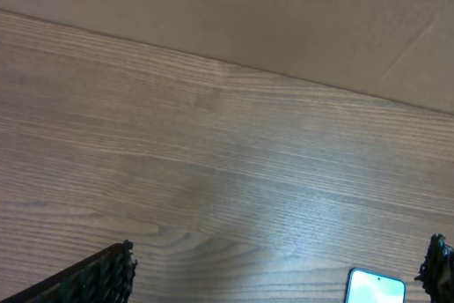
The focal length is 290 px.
(1) How far must I push the gripper forward so the fingertips line up with the phone located at 376,293? A rough figure will do.
Solution: approx. 186 mm
(2) For a straight-on approach to the phone located at 376,293, what lateral and vertical repositioning does the gripper need first? A rough figure will do.
Solution: right: 139 mm, down: 249 mm
